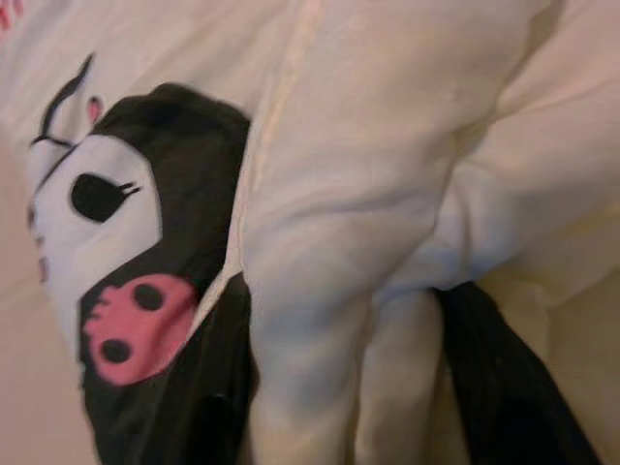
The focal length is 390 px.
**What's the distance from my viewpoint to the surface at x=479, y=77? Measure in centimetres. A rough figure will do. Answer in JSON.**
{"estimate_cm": 8}

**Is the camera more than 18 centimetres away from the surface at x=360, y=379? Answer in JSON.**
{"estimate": false}

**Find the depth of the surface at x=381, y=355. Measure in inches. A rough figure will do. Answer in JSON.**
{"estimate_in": 3}

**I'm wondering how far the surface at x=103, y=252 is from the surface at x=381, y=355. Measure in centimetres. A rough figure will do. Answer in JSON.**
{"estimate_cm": 10}

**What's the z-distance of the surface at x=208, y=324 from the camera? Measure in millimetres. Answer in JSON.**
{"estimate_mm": 75}

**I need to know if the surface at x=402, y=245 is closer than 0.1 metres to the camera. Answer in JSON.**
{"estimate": true}

